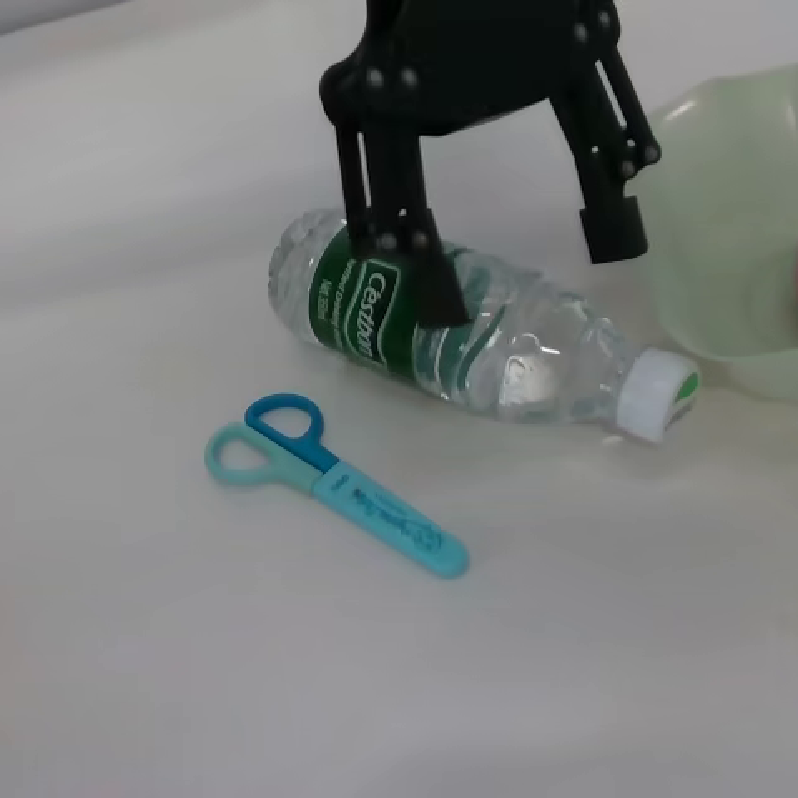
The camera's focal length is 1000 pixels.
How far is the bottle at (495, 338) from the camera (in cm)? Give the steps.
True size ≈ 17.8 cm
Edge pixels: (272, 261), (690, 405)
Apparent size = √((690 − 272)² + (405 − 261)²) = 442 px
Depth = focal length × true size ÷ apparent size = 1000 × 17.8 ÷ 442 = 40.3 cm
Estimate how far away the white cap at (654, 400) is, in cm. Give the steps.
True size ≈ 3.1 cm
Edge pixels: (640, 438), (673, 354)
Apparent size = √((673 − 640)² + (438 − 354)²) = 90 px
Depth = focal length × true size ÷ apparent size = 1000 × 3.1 ÷ 90 = 34.4 cm
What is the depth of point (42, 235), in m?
0.563
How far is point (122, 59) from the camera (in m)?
0.705
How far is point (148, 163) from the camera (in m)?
0.598
